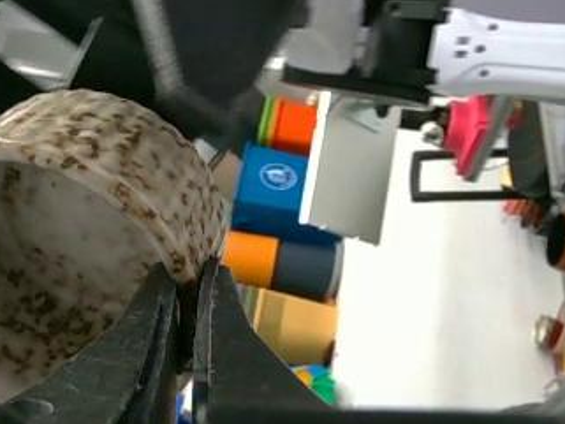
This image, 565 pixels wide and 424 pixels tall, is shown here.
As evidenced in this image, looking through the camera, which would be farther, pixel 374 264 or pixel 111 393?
pixel 374 264

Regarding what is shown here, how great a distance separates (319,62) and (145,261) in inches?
15.54

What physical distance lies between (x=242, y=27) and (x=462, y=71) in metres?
0.415

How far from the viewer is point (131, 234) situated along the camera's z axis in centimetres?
16.8

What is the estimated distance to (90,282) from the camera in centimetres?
17.6

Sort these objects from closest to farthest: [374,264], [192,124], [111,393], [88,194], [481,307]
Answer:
1. [111,393]
2. [192,124]
3. [88,194]
4. [481,307]
5. [374,264]

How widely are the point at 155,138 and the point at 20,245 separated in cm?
5.6

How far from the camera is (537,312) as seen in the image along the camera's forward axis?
2.284m

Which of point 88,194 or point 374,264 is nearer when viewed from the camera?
point 88,194

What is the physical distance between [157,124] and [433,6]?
17.49 inches

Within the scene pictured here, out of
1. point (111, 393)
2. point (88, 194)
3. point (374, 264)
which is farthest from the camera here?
point (374, 264)

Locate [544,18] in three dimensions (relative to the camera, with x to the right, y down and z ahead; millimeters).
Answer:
(291, -216, 789)

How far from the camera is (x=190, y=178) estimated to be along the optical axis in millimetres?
143

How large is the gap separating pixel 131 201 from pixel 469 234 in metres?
2.740

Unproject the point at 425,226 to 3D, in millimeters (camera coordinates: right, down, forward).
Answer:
(601, 58, 3021)

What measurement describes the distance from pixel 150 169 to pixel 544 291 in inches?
92.63

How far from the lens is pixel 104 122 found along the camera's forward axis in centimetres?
13.5

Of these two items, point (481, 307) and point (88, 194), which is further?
point (481, 307)

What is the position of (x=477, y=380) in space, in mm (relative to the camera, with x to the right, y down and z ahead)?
(637, 554, 2356)

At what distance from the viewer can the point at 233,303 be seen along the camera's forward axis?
0.113 metres

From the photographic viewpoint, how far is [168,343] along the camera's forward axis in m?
0.099

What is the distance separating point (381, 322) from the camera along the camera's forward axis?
2998mm

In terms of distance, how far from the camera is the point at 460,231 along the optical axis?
2.813 metres
